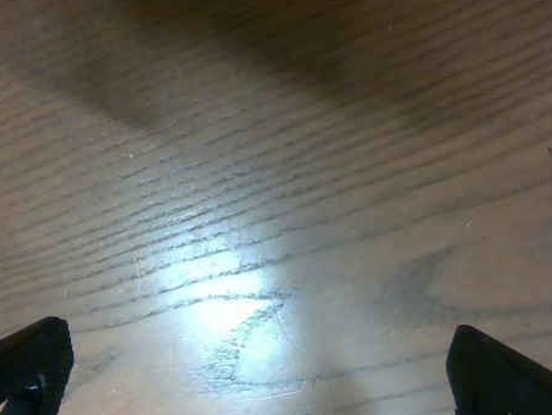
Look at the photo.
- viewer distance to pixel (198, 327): 178 millimetres
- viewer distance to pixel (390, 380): 195 millimetres
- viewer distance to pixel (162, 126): 148 millimetres
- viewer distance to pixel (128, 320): 175 millimetres
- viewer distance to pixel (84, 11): 133 millimetres
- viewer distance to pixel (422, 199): 164 millimetres
